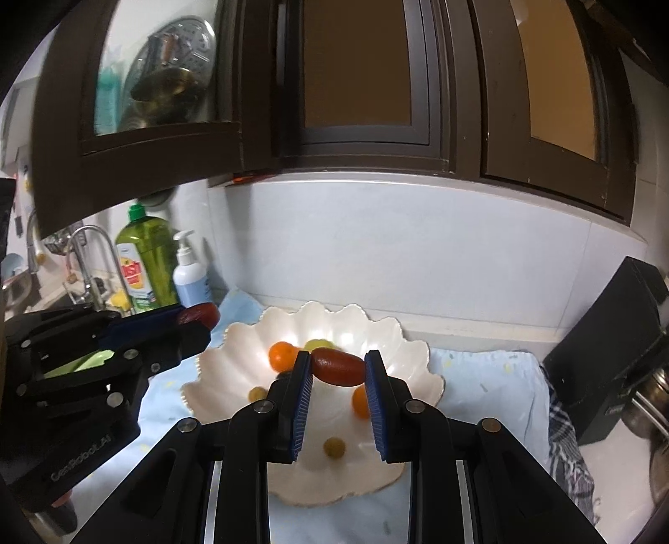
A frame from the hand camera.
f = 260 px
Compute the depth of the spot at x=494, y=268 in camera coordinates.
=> 303 mm
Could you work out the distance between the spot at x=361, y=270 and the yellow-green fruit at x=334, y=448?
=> 231 mm
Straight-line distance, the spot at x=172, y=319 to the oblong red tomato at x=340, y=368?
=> 96 mm
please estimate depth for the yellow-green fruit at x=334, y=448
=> 221 mm
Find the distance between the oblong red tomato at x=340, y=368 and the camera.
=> 115 mm
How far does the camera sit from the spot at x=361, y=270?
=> 357 mm
